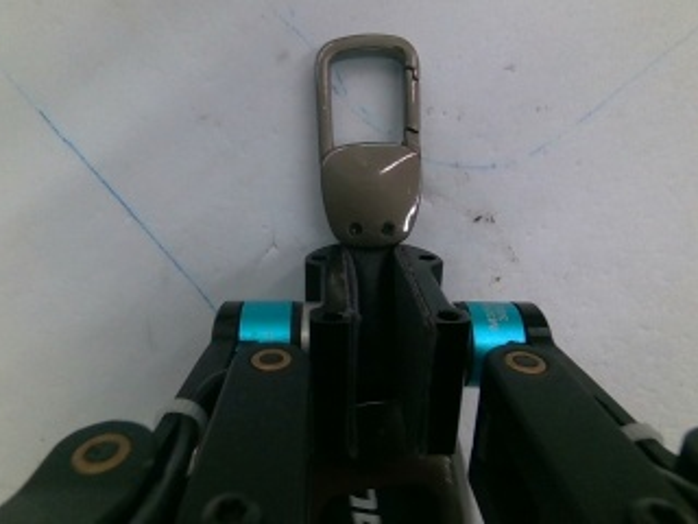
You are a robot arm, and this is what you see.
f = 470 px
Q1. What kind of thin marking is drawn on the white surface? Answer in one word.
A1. Lines

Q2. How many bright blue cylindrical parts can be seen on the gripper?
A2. Two parts

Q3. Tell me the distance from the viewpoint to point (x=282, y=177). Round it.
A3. roughly 10 cm

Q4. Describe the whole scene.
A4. A black gripper with bright blue parts reaches in from the bottom of the photo over a white surface. A shiny grey-brown metal clip with an open loop is at the tip of the gripper. The surface has thin blue lines and a few small dark specks on it.

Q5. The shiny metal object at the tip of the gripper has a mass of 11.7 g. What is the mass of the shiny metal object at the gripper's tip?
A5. Its mass is 11.7 g.

